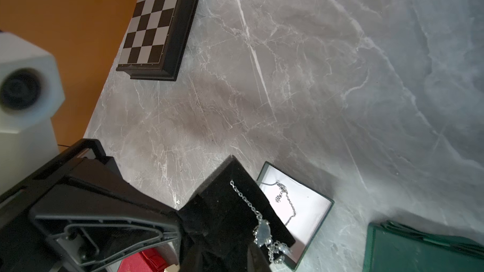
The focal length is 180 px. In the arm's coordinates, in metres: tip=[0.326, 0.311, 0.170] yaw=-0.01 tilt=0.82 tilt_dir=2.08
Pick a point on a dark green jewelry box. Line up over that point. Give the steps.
Dark green jewelry box: at (423, 271)
Spot straight below the gripper: (242, 243)
Gap right in the image ~ 0.119 m
Gap up in the image ~ -0.030 m
Image right, in the arm's axes = (cos(yaw), sin(yaw)) = (cos(-0.01), sin(-0.01)) = (1.000, -0.010)
Image up, in the arm's axes = (-sin(yaw), cos(yaw)) = (0.010, 1.000)
Move = gap right * image right + gap up * image up = 0.119 * (1.000, -0.010) + (-0.030) * (0.010, 1.000) = (0.119, -0.031) m
Goal = tip + move = (0.326, 0.311) + (0.119, -0.031) = (0.445, 0.280) m
Distance to move = sqrt(0.119**2 + (-0.031)**2) = 0.123 m
Already lined up (within 0.02 m)? 0.123 >= 0.02, so no
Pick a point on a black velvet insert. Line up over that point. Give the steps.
Black velvet insert: at (220, 223)
Spot straight below the gripper: (242, 243)
Gap right in the image ~ -0.012 m
Gap up in the image ~ 0.012 m
Image right, in the arm's axes = (cos(yaw), sin(yaw)) = (cos(-0.01), sin(-0.01)) = (1.000, -0.010)
Image up, in the arm's axes = (-sin(yaw), cos(yaw)) = (0.010, 1.000)
Move = gap right * image right + gap up * image up = -0.012 * (1.000, -0.010) + 0.012 * (0.010, 1.000) = (-0.012, 0.012) m
Goal = tip + move = (0.326, 0.311) + (-0.012, 0.012) = (0.314, 0.323) m
Distance to move = sqrt((-0.012)**2 + 0.012**2) = 0.017 m
Already lined up (within 0.02 m)? 0.017 < 0.02, so yes
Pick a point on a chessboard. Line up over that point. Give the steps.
Chessboard: at (160, 25)
Spot straight below the gripper: (242, 243)
Gap right in the image ~ -0.207 m
Gap up in the image ~ 0.338 m
Image right, in the arm's axes = (cos(yaw), sin(yaw)) = (cos(-0.01), sin(-0.01)) = (1.000, -0.010)
Image up, in the arm's axes = (-sin(yaw), cos(yaw)) = (0.010, 1.000)
Move = gap right * image right + gap up * image up = -0.207 * (1.000, -0.010) + 0.338 * (0.010, 1.000) = (-0.204, 0.340) m
Goal = tip + move = (0.326, 0.311) + (-0.204, 0.340) = (0.122, 0.651) m
Distance to move = sqrt((-0.204)**2 + 0.340**2) = 0.397 m
Already lined up (within 0.02 m)? 0.397 >= 0.02, so no
